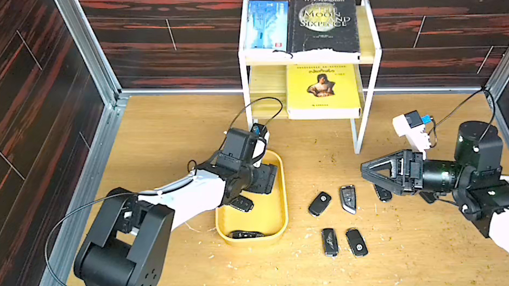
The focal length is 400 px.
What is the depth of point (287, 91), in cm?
97.6
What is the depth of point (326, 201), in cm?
98.0
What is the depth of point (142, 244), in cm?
49.2
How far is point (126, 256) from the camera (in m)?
0.50
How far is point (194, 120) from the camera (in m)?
1.17
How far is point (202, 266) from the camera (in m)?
0.90
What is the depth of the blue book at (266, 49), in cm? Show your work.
Actual span ≈ 8.3 cm
Opposite edges: (246, 48), (286, 50)
Apparent span = √((286 − 246)² + (50 − 48)²) = 40 px
Distance from the camera = focal length × actual span / apparent span = 400 × 8.3 / 40 = 83.0 cm
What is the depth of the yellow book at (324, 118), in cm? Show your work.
Actual span ≈ 16.9 cm
Opposite edges: (289, 119), (360, 116)
Apparent span = √((360 − 289)² + (119 − 116)²) = 71 px
Distance from the camera = focal length × actual span / apparent span = 400 × 16.9 / 71 = 95.2 cm
